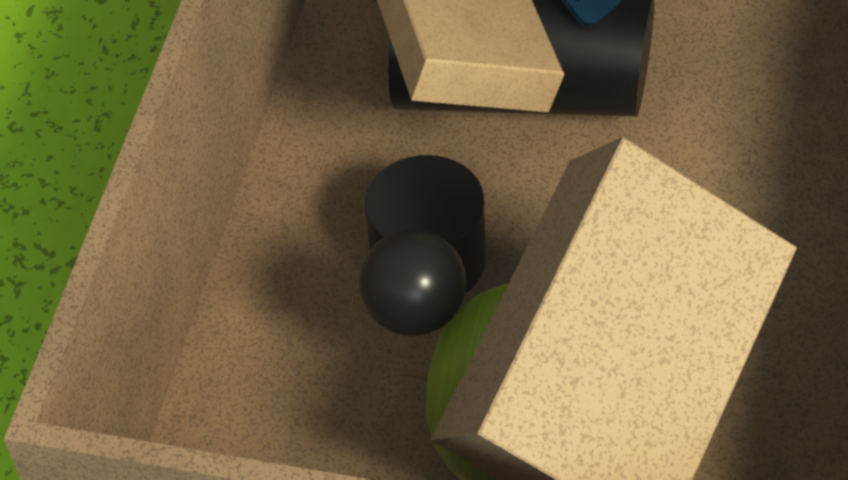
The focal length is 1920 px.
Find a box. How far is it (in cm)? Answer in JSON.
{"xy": [617, 328], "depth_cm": 63.4}
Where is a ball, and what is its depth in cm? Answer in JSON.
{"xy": [412, 282], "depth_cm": 69.3}
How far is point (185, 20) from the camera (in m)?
0.73
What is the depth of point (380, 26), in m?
0.89
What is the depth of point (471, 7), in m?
0.76
